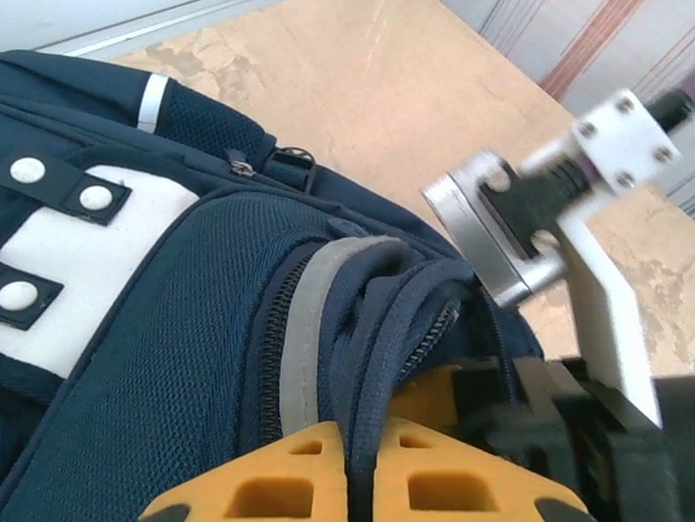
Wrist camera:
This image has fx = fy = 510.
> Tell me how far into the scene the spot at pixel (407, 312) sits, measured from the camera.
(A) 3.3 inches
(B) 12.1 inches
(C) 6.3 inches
(A) 3.3 inches
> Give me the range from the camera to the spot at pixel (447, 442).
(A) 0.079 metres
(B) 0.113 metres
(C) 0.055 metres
(A) 0.079 metres
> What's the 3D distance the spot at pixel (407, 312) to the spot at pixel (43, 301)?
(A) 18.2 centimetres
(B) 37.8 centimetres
(A) 18.2 centimetres
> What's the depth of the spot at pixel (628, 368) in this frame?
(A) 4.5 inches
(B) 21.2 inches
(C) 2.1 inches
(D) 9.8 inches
(A) 4.5 inches
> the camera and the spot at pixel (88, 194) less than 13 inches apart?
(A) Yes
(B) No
(A) Yes
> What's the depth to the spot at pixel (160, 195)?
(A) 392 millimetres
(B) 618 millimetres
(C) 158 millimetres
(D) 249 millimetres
(D) 249 millimetres
